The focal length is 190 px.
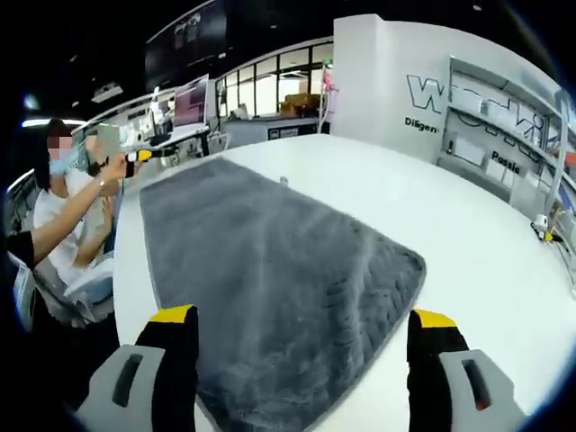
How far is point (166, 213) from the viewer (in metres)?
0.353

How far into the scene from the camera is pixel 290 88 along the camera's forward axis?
3637mm

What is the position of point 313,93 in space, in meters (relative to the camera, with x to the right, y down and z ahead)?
(0.326, -2.666, 3.228)

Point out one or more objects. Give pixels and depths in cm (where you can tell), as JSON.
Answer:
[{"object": "towel", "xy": [271, 261], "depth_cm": 24.7}, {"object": "seated person", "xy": [47, 211]}, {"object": "bench", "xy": [469, 243]}]

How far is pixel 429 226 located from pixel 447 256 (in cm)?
9.1

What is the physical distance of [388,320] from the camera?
0.559 feet

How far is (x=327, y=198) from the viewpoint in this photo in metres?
0.406

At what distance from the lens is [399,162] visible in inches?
27.79

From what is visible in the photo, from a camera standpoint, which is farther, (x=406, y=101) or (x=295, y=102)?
(x=295, y=102)

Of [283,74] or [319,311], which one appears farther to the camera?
[283,74]

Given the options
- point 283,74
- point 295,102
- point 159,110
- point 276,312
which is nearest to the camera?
point 276,312

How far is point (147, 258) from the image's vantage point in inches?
9.61

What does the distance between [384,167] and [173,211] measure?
666 millimetres

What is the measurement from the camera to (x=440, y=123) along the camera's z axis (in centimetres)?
163.7

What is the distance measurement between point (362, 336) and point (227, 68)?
22.395 feet

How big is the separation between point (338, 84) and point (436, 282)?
2.896 metres

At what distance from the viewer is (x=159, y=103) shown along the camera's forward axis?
4077mm

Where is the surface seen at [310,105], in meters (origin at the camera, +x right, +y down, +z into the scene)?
(0.204, -1.947, 2.716)
